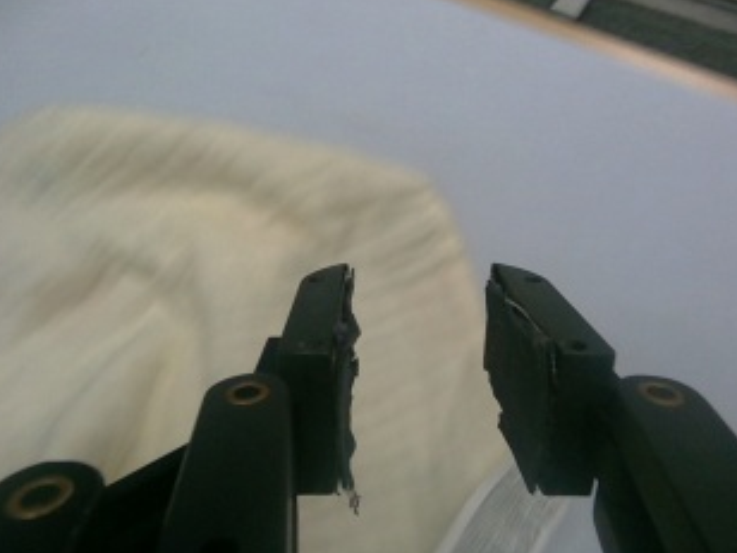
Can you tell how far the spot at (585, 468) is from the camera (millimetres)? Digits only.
76
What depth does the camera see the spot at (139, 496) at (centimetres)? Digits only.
6.2
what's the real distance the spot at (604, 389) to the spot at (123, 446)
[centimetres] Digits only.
18.9
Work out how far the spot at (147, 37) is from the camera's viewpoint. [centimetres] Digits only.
30.5
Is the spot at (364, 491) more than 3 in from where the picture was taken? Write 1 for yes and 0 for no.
1
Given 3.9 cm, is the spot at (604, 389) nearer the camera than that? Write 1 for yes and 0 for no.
0
